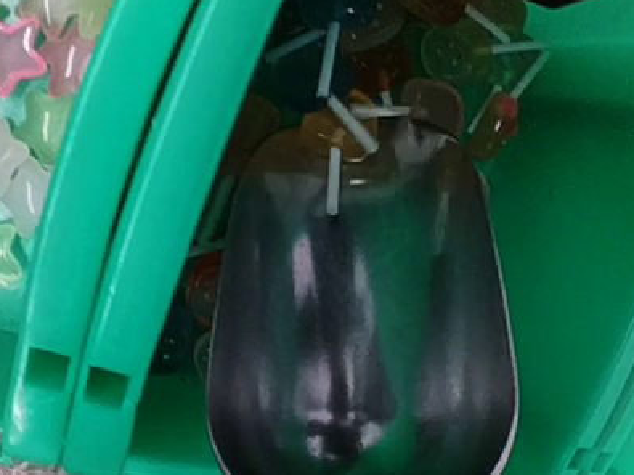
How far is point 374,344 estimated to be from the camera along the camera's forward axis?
10.2cm

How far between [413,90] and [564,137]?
0.167 feet

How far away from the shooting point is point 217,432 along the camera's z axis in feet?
0.296

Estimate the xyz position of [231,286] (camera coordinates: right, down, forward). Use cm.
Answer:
(-1.7, 0.9, 10.7)

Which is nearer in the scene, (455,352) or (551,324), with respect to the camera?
(455,352)

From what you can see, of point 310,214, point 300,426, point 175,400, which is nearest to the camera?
point 300,426

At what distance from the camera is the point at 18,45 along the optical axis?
0.134m

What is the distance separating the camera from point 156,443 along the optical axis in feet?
0.419

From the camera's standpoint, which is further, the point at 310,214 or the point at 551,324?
the point at 551,324

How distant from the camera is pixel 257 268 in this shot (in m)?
0.110

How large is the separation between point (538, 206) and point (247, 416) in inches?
4.65

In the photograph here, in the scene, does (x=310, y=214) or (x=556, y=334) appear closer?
(x=310, y=214)

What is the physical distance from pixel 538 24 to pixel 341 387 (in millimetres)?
132

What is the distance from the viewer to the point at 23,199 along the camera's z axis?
14.1 cm

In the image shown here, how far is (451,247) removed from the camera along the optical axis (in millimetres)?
111

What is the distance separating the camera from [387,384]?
0.097 metres

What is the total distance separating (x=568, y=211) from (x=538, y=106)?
0.041 metres

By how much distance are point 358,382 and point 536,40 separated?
132mm

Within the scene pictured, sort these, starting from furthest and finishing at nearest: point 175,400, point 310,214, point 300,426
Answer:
point 175,400
point 310,214
point 300,426

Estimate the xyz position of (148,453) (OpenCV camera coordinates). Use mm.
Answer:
(-42, 52, 123)

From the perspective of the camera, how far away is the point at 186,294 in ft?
0.498

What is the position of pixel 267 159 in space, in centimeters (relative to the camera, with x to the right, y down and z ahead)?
(-1.1, -1.8, 12.4)

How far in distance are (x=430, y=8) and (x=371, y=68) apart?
26mm
